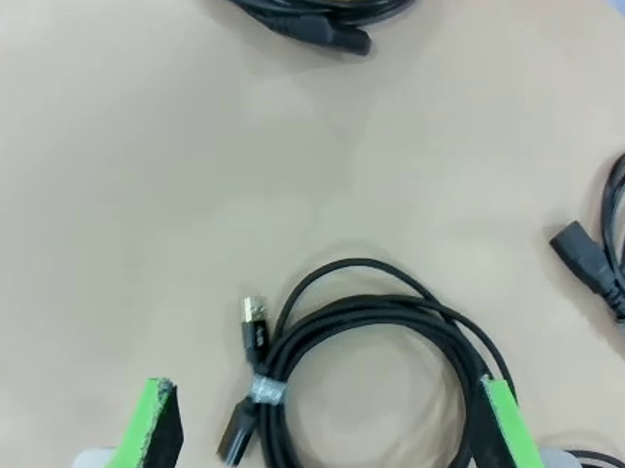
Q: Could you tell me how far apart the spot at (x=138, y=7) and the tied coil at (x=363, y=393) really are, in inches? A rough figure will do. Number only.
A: 11
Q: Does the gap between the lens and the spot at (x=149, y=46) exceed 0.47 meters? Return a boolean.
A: false
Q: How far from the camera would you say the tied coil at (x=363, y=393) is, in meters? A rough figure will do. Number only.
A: 0.27
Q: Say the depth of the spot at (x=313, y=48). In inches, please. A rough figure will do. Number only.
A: 12
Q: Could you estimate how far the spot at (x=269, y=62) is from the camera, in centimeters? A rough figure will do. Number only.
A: 30
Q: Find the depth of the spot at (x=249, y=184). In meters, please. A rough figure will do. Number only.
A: 0.29
